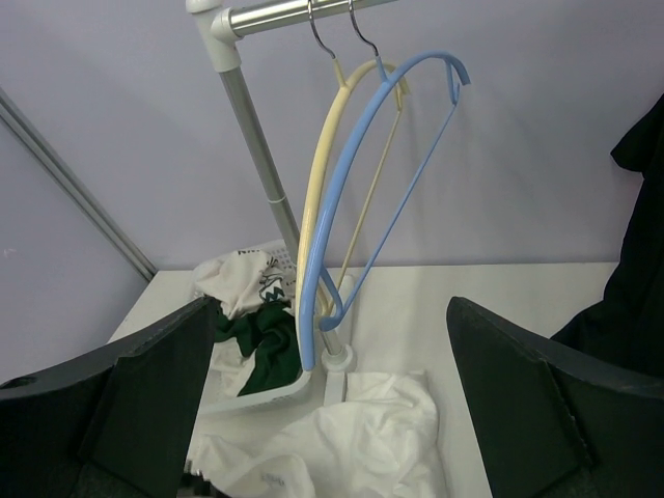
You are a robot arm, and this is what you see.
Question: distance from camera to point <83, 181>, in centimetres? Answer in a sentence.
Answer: The distance between the lens and point <83, 181> is 88.8 centimetres.

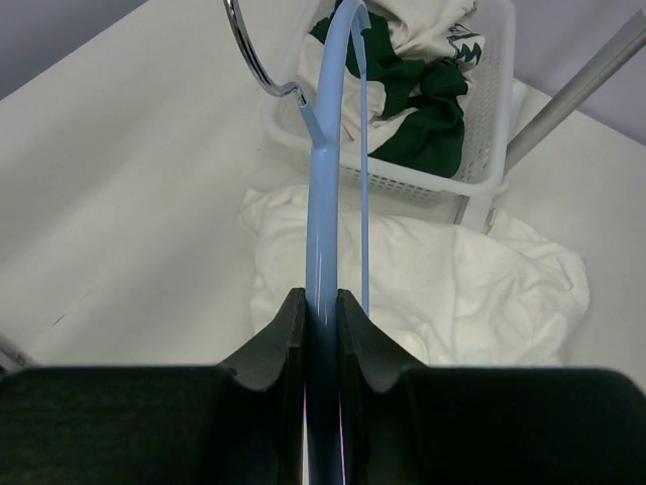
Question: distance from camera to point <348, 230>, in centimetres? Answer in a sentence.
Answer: The distance between the lens and point <348, 230> is 44.8 centimetres.

